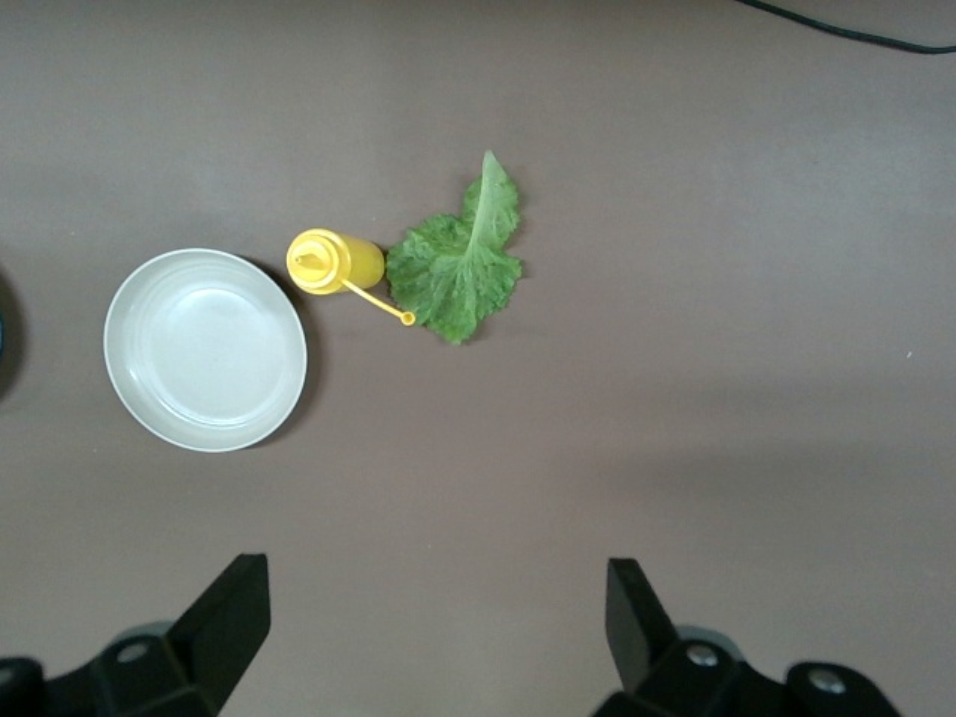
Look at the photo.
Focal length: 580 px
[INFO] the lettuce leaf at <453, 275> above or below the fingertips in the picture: above
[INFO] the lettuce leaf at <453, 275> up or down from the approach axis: up
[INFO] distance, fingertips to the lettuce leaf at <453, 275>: 40.4 cm
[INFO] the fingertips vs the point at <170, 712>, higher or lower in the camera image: higher
